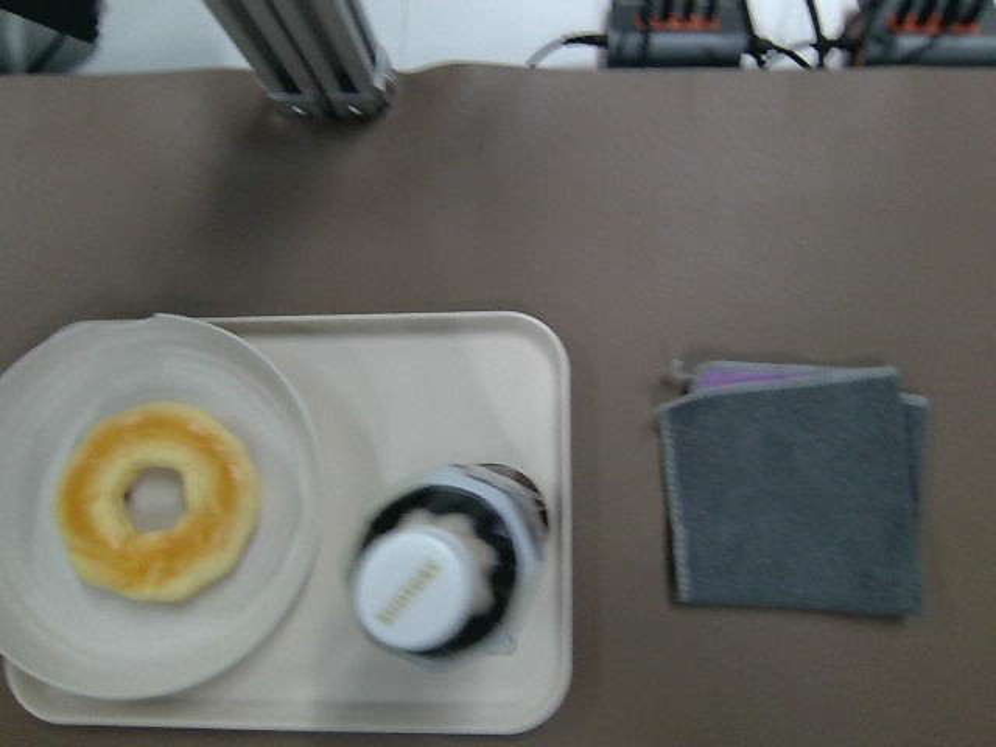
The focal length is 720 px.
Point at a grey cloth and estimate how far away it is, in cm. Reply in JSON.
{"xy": [794, 462], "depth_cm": 37.9}
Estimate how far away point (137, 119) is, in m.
0.44
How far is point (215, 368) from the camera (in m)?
0.40
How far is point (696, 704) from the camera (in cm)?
37.4
